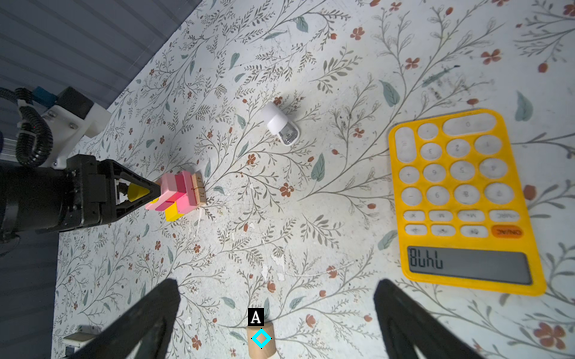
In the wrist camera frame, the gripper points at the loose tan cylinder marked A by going down.
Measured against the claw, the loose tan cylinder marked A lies left.
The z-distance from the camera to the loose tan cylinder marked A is 23 cm.
